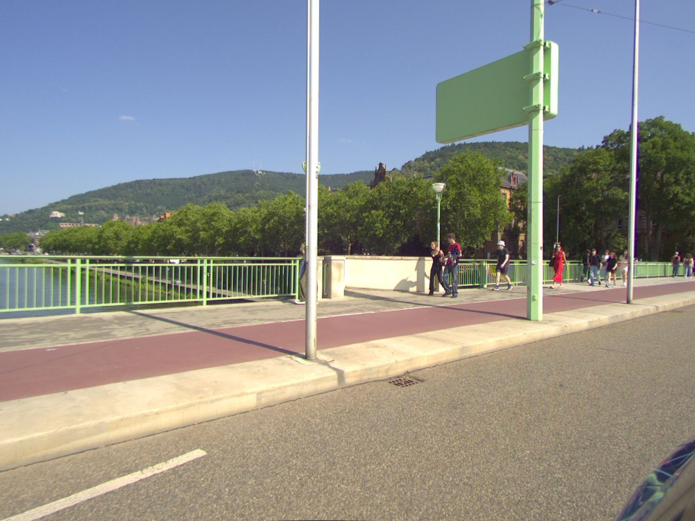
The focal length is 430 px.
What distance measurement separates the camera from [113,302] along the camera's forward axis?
8117 millimetres

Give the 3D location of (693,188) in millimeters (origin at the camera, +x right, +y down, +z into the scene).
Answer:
(42113, -8440, 55236)

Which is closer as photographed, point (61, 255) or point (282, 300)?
point (61, 255)

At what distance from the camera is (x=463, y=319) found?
8.67 meters

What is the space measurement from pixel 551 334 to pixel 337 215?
201ft

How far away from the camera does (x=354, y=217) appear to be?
213ft

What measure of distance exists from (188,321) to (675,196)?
6900cm

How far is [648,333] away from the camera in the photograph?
358 inches

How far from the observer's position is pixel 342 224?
68.8 m

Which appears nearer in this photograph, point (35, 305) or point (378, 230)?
point (35, 305)

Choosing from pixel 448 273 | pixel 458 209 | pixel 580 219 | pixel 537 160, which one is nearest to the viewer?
pixel 537 160

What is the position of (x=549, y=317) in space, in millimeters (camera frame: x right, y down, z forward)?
(4368, 1180, 9664)

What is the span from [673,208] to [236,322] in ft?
236

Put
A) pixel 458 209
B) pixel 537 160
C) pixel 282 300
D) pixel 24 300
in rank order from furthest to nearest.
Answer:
pixel 458 209 > pixel 282 300 > pixel 537 160 > pixel 24 300

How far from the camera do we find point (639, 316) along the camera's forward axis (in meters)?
11.8

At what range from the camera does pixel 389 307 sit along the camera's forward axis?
32.5 ft

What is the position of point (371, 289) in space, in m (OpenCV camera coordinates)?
(0.76, 0.89, 13.96)

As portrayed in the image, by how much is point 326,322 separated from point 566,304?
7503 millimetres

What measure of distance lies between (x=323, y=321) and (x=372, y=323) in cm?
88

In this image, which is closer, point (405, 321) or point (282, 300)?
point (405, 321)

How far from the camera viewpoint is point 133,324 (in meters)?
6.87

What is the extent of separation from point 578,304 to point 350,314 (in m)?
6.97

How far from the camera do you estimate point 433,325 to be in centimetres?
793
